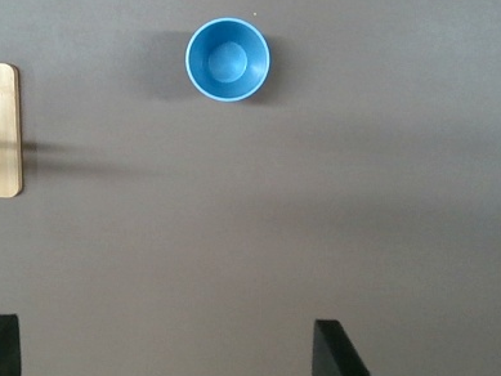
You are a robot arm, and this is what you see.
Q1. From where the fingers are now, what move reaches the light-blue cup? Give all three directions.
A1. Right 4.2 centimeters, then up 14.6 centimeters, then forward 42.1 centimeters.

